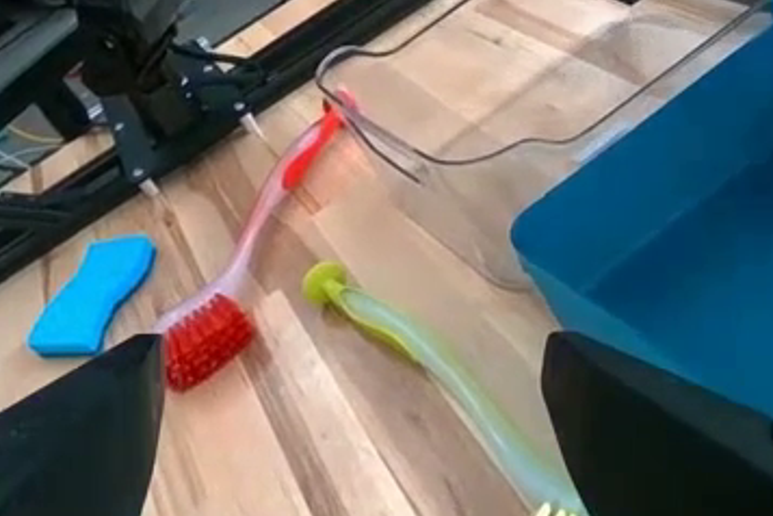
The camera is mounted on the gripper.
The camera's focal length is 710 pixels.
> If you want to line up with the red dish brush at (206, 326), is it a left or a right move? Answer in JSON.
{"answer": "left"}
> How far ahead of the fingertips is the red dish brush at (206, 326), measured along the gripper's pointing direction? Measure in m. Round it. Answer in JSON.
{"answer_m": 0.30}
